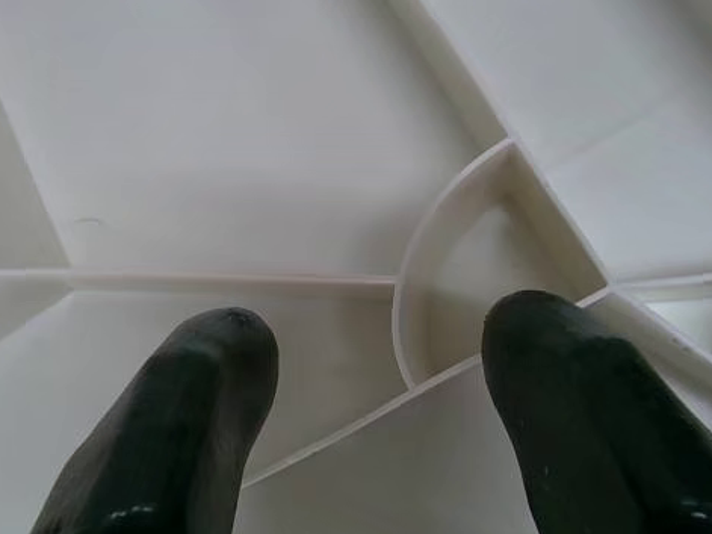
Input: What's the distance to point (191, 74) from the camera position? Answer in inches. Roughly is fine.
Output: Point (191, 74) sits about 6 inches away.
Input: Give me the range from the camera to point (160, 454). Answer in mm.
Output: Approximately 60 millimetres.
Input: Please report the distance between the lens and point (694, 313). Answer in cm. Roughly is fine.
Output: Looks like 11 centimetres.
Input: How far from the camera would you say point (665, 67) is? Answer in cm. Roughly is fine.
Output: Close to 13 centimetres.
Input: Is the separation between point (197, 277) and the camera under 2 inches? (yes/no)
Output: No.
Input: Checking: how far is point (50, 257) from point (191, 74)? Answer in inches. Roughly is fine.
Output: approx 2 inches
